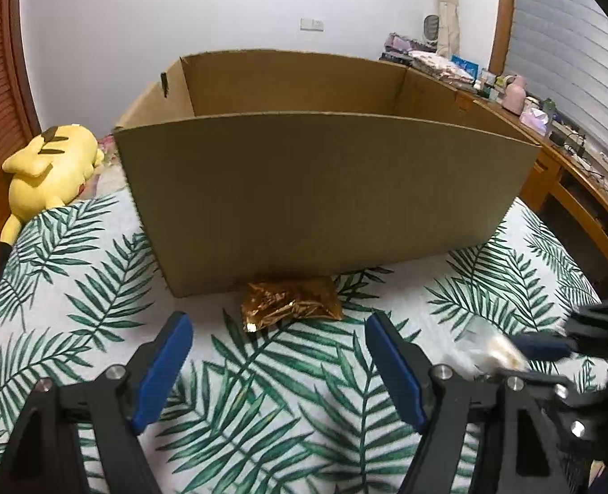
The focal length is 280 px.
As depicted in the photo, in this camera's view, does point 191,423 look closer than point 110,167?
Yes

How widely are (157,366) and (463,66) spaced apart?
7.088ft

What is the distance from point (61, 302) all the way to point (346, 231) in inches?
8.77

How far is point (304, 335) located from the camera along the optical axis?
17.0 centimetres

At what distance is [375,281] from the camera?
0.21 meters

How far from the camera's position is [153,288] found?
0.18m

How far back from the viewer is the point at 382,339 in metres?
0.10

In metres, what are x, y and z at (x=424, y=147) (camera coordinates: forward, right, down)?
(0.131, 0.066, -0.053)

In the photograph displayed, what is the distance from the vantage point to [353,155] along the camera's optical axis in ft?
0.41

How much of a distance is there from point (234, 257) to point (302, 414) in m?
0.10

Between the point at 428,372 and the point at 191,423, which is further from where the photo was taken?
the point at 191,423

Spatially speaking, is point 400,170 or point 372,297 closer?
point 400,170

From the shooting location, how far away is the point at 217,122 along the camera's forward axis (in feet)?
0.31

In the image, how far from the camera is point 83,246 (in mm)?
192

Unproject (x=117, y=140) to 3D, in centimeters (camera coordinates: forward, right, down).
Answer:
(8.6, -7.4, -4.3)

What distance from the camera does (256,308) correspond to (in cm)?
16.5

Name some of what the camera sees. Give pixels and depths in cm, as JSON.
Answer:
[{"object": "open brown cardboard box", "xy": [323, 196], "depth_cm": 14.0}, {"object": "palm-leaf printed bedspread", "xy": [264, 398], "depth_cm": 13.8}, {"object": "crinkled gold foil packet", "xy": [290, 306], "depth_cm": 16.7}]

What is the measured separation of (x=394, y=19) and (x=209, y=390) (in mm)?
2451
